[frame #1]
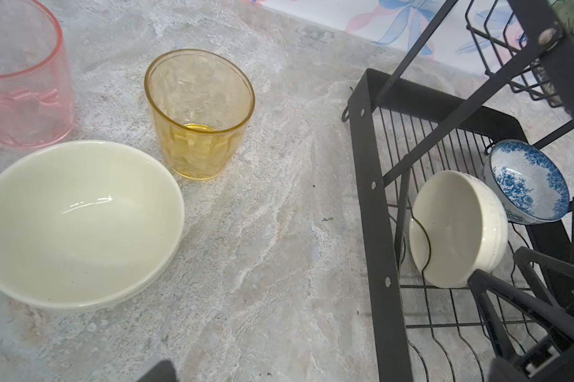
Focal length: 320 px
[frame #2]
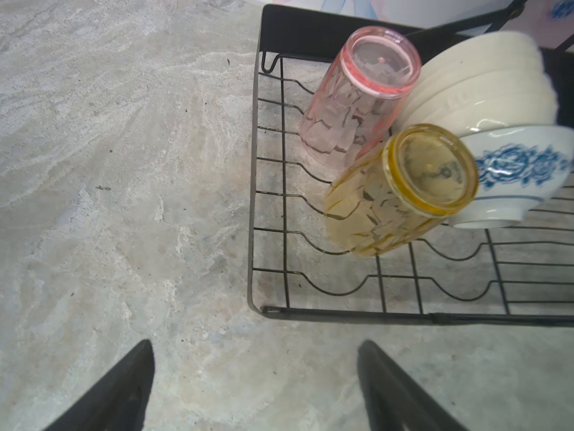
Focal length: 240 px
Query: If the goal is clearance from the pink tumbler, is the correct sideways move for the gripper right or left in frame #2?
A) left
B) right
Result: A
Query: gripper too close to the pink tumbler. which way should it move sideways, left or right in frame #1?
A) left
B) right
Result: B
